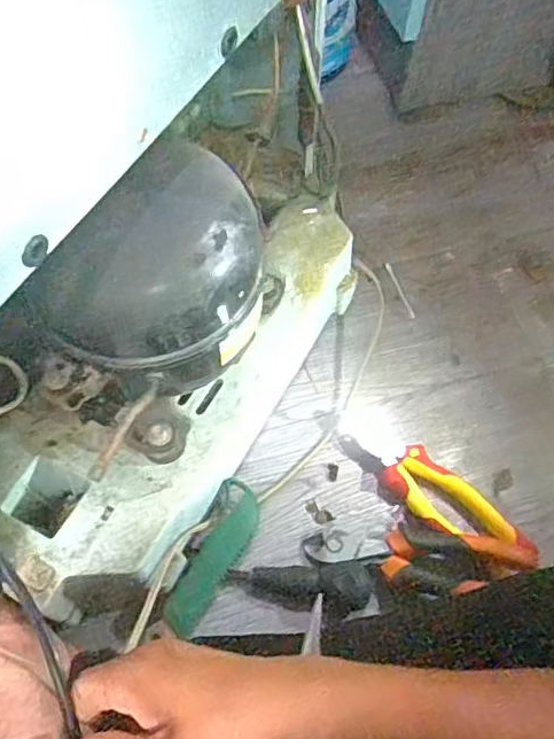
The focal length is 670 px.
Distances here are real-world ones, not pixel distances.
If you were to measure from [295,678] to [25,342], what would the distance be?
25.9cm

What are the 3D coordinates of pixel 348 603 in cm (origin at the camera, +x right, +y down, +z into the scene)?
(5.7, 18.6, 53.5)

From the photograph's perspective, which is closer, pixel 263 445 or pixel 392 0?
pixel 263 445

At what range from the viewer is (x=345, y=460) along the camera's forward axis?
0.604 m

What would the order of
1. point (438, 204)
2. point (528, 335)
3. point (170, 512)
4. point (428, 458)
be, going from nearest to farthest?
point (170, 512)
point (428, 458)
point (528, 335)
point (438, 204)

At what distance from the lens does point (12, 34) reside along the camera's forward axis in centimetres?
48.5

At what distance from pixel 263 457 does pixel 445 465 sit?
6.56 inches

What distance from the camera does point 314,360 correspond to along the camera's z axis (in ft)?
2.136

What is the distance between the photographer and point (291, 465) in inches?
23.74

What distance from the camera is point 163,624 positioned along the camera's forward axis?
517 millimetres

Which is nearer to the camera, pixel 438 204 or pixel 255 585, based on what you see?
pixel 255 585

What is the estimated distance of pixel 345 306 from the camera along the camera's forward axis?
0.668 meters

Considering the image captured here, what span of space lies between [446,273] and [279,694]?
1.641ft

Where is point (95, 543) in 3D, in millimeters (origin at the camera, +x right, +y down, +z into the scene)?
(-130, 125, 482)

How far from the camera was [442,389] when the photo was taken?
2.118ft

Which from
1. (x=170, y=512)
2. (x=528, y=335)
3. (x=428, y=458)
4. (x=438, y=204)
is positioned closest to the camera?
(x=170, y=512)

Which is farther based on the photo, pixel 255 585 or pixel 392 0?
pixel 392 0

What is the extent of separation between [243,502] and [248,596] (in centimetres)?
7.5

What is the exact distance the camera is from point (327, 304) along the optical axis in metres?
0.638

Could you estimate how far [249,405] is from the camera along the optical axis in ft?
1.903

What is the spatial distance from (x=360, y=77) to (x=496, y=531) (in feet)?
1.972

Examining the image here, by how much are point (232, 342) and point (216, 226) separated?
9.4 cm

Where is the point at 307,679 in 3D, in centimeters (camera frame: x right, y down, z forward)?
(1.6, 15.5, 33.5)
